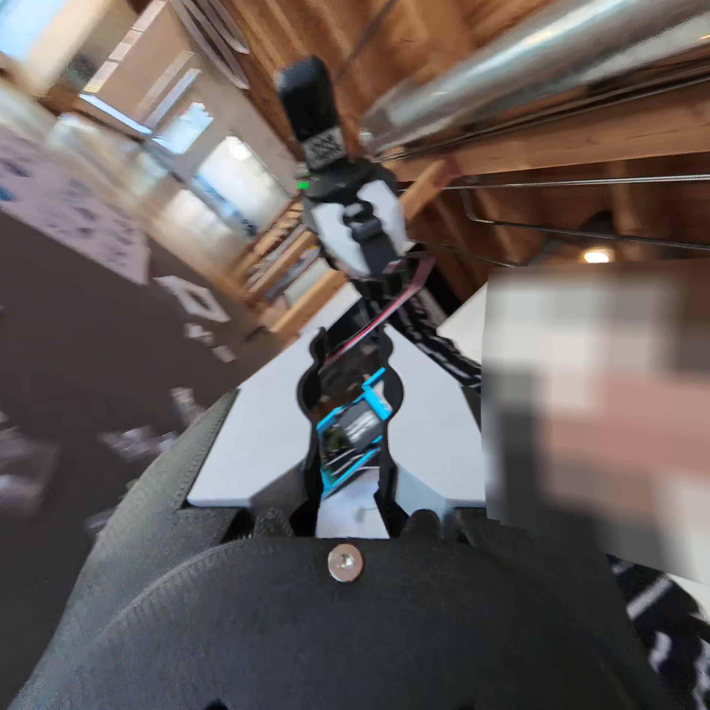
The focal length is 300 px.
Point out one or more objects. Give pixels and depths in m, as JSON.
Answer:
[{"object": "shiny metal pipe", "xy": [538, 65], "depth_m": 1.433}, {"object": "blue metal bracket", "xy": [368, 395], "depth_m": 0.295}]

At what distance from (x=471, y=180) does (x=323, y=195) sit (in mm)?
3299

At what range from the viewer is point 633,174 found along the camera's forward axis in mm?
1906

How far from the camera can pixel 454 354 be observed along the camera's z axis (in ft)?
1.82

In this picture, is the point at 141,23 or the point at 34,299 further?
the point at 141,23

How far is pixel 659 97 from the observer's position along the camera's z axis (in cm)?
135.6

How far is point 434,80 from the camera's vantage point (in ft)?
7.18

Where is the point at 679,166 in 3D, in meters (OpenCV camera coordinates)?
(1.946, -1.130, 1.786)

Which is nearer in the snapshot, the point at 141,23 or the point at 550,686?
the point at 550,686

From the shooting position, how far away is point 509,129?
2156 mm

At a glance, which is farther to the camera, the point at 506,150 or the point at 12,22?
the point at 12,22

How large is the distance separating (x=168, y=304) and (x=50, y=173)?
388 millimetres

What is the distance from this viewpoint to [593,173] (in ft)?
7.51

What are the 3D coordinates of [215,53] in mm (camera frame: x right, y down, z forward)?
(-1519, -3284, 3240)

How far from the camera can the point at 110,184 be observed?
4.20m

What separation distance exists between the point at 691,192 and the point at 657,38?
1.45 metres

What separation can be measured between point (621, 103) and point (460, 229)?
283.5cm

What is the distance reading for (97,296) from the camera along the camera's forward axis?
1.523ft
